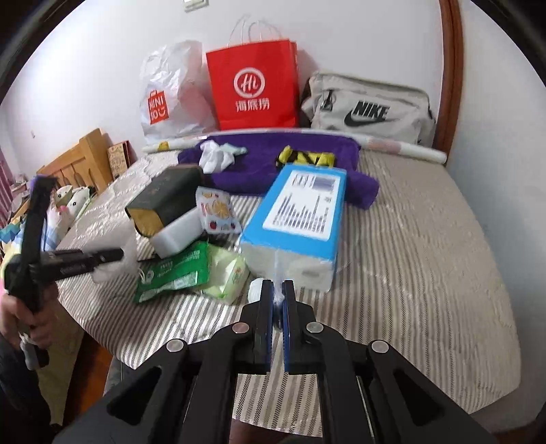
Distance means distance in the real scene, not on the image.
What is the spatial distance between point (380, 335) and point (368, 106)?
1.596ft

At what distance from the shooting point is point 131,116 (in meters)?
0.643

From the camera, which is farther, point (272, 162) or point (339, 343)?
point (272, 162)

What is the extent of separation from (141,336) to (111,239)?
0.129 meters

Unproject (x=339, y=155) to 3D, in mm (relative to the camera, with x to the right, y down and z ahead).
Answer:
(120, -147, 373)

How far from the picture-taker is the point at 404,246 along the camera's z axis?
0.245 m

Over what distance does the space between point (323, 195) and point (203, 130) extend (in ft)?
1.589

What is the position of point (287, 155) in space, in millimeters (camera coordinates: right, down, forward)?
(18, -140, 369)

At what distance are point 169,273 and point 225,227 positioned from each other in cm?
9.2

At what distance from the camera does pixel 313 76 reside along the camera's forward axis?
0.434 meters

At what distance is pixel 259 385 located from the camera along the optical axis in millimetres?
149

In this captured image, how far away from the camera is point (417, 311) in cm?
18.0

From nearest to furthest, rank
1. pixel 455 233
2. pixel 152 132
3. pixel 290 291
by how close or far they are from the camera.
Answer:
pixel 290 291, pixel 455 233, pixel 152 132

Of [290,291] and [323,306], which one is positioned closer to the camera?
[290,291]

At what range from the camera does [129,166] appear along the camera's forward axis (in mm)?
780

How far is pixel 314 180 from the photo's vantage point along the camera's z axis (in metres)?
0.252

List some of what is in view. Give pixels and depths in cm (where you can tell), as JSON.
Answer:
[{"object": "tin", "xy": [163, 202], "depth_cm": 24.8}, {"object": "blue pack", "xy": [293, 222], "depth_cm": 20.1}, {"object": "thin white tissue wisp", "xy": [278, 290]}]

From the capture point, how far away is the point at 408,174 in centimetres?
37.4
